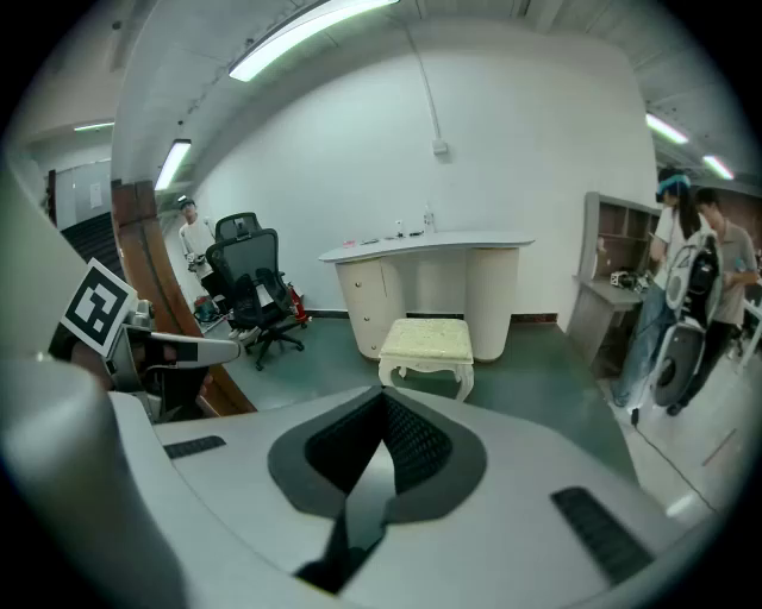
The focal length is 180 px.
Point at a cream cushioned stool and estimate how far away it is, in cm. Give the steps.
Position in the image: (429, 339)
Edges: (380, 358), (473, 360)
Apparent size = sqrt((473 - 380)**2 + (360 - 358)**2) = 93 px
True size ~ 34.1 cm
Distance = focal length * true size / apparent size = 180 * 34.1 / 93 = 66.0 cm
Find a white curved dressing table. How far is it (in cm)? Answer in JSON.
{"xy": [429, 244], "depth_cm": 75.6}
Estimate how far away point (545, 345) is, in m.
0.966
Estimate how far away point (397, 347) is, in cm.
66.4
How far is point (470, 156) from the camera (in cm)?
86.4
